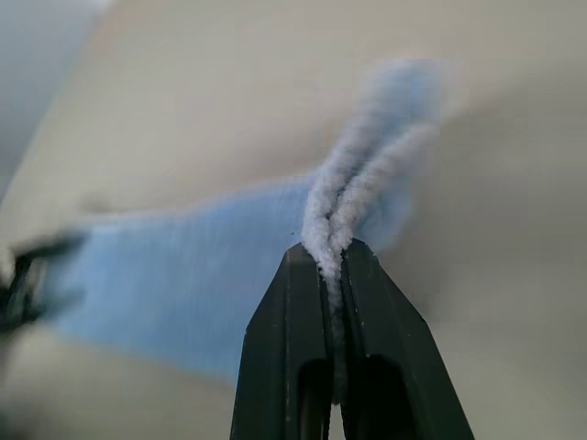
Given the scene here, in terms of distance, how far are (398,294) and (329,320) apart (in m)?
0.014

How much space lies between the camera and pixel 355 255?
77mm

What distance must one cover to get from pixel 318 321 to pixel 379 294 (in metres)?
0.013

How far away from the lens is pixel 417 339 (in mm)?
62

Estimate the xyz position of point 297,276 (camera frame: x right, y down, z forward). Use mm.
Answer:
(2, 11, 72)

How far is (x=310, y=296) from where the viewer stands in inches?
2.65

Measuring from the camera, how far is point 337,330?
0.069 metres

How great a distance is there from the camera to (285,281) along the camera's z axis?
0.236 feet

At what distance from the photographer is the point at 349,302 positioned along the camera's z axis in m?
0.068

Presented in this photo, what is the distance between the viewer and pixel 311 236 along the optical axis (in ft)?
0.273

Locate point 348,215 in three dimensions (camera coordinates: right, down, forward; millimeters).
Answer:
(16, -1, 100)

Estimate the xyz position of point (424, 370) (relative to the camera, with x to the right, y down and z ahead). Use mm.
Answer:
(22, 25, 59)

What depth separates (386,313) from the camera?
6.5cm

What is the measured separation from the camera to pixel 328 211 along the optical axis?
10.9 cm
